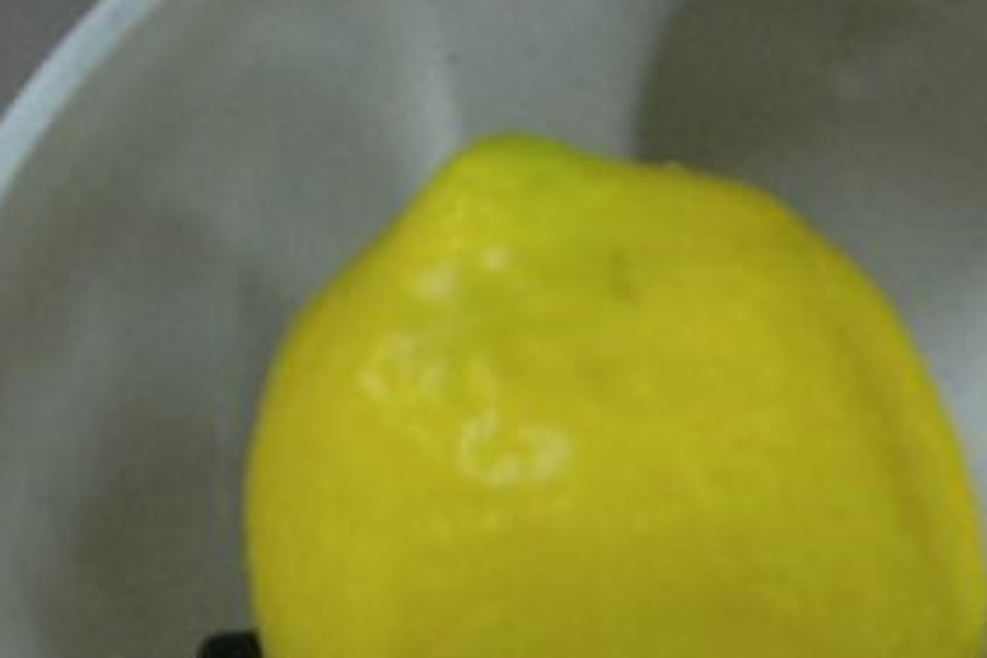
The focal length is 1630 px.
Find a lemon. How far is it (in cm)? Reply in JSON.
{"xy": [617, 558], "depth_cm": 12.9}
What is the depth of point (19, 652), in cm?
16.0
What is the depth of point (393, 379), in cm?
13.2
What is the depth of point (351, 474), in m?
0.13
